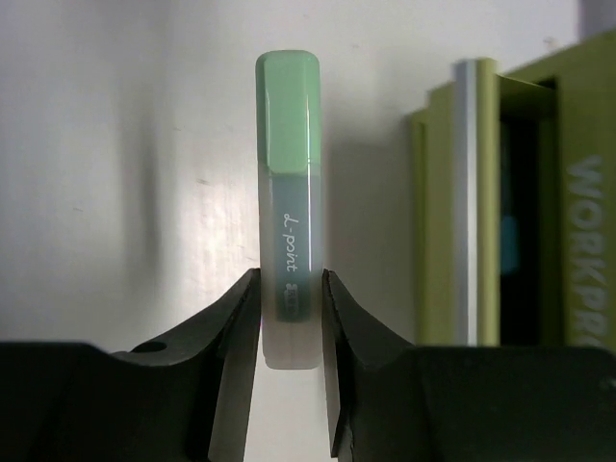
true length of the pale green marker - 12.3 centimeters
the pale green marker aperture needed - 2.4 centimeters
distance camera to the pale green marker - 13.6 centimeters
